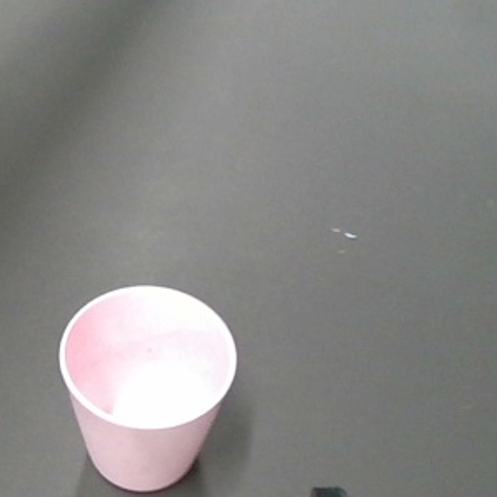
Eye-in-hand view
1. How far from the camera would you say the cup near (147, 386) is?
That's 340mm.
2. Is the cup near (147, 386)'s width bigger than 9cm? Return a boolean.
false
